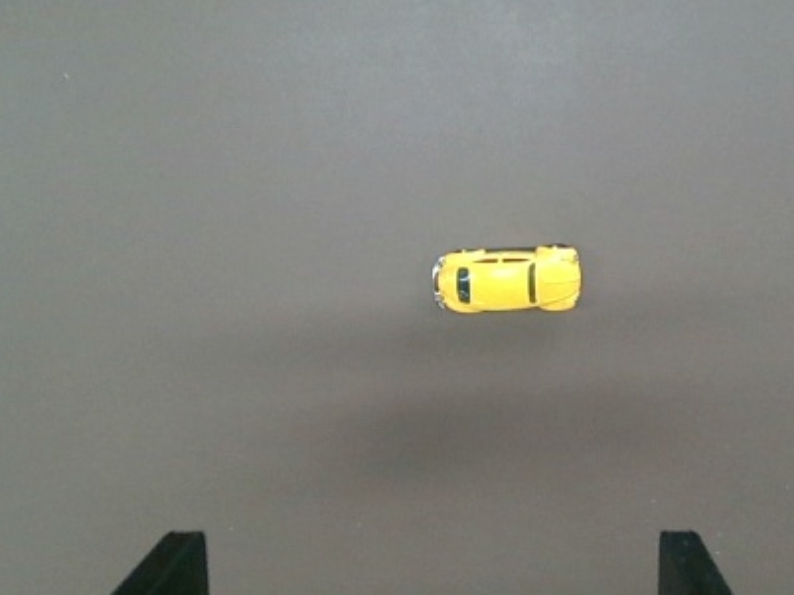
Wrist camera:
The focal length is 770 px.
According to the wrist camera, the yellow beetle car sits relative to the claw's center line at 11 millimeters up.
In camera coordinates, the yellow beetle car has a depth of 559 millimeters.
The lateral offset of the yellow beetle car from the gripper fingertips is 49 millimeters to the right.
